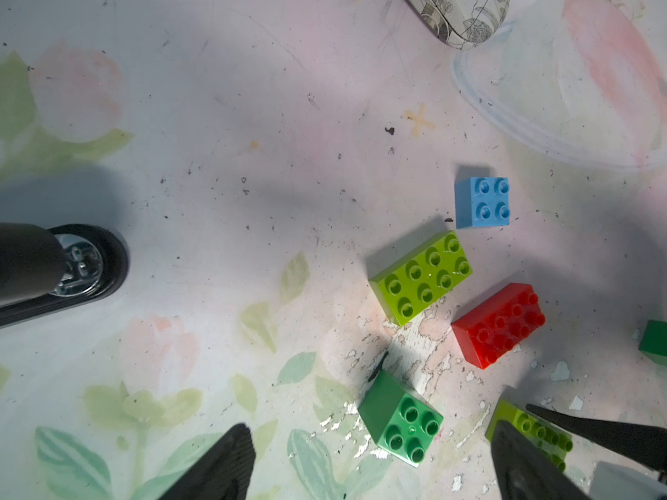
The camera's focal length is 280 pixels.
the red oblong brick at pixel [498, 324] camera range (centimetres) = 20.4
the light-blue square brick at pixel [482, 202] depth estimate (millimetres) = 198
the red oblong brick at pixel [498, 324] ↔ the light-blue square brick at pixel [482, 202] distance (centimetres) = 8.2
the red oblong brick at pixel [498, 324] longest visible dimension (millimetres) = 68
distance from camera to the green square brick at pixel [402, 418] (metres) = 0.162
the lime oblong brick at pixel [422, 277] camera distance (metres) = 0.185
